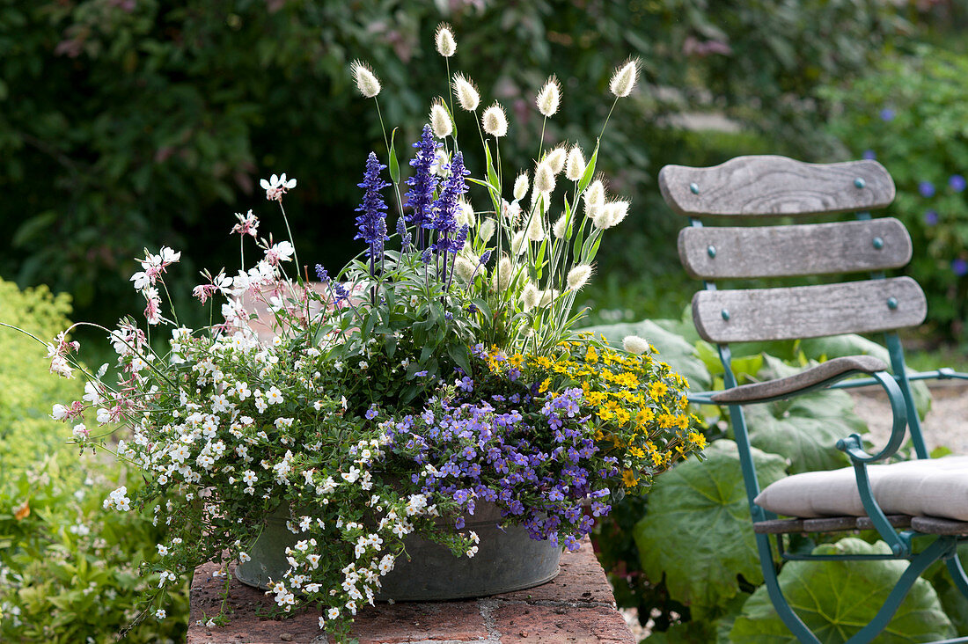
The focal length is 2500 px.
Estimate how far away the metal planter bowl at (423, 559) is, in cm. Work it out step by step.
Opposite edges: (236, 567), (560, 559)
True size ≈ 35.4 cm
Size in pixels = √((560 − 236)² + (567 − 559)²) = 324 px
Distance from the camera = focal length × true size ÷ size in pixels = 2500 × 35.4 ÷ 324 = 273.1 cm
